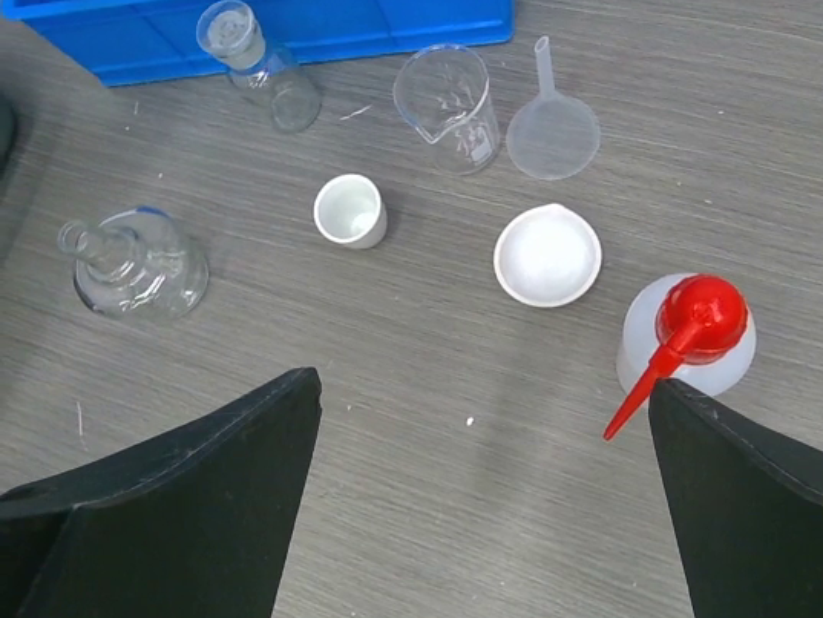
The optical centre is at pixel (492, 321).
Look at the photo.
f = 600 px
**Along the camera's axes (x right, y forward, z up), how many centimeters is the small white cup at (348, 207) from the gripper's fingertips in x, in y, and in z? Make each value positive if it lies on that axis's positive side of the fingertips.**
(-9.3, 24.8, 9.3)

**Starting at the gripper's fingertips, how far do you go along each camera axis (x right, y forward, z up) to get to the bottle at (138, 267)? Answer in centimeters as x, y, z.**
(-22.0, 22.5, 5.2)

